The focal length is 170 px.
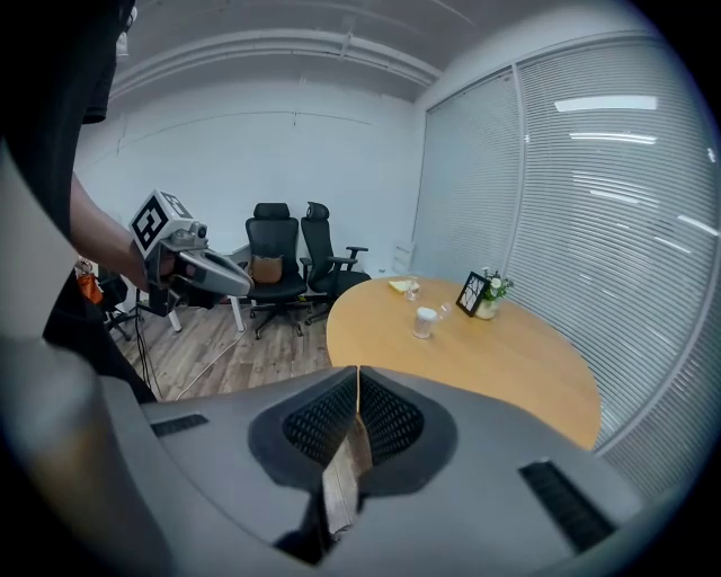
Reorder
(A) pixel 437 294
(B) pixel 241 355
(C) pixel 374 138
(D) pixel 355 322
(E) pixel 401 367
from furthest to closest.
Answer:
(C) pixel 374 138
(B) pixel 241 355
(A) pixel 437 294
(D) pixel 355 322
(E) pixel 401 367

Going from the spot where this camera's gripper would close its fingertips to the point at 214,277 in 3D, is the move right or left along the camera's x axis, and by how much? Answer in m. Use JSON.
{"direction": "left", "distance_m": 0.173}

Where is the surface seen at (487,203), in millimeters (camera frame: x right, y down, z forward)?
(881, -578, 972)

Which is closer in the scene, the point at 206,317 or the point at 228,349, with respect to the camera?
the point at 228,349

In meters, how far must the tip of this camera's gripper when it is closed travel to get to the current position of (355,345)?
0.31

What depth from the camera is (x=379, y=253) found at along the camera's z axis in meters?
2.10

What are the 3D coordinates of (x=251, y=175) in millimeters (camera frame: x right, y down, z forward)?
(-1155, -1152, 1411)

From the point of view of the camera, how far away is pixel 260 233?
4.984 ft

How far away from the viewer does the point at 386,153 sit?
5.371 feet

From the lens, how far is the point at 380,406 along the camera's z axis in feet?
0.25

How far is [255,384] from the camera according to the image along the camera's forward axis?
95.0 cm

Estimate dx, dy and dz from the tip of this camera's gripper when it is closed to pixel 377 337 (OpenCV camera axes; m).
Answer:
(0.049, 0.086, 0.332)

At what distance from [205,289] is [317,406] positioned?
21.0 centimetres

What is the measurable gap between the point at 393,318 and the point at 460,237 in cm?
111.7

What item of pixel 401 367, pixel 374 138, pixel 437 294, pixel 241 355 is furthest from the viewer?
pixel 374 138

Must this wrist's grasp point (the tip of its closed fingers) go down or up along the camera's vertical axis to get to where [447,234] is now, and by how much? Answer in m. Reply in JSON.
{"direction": "up", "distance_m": 0.503}

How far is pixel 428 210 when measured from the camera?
1.62m

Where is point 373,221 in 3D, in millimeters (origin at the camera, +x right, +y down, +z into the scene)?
(131, -749, 1919)

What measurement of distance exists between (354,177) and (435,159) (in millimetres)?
875

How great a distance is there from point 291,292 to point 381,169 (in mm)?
1622

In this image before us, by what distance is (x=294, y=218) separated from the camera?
5.508 feet

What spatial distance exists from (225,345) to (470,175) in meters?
2.48

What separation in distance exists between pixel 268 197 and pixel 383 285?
1608 millimetres

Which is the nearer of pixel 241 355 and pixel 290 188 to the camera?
pixel 241 355

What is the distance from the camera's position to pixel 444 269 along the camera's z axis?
1.45 metres

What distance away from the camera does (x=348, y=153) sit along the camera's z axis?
1.58 metres

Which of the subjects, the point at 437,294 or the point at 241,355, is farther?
the point at 241,355
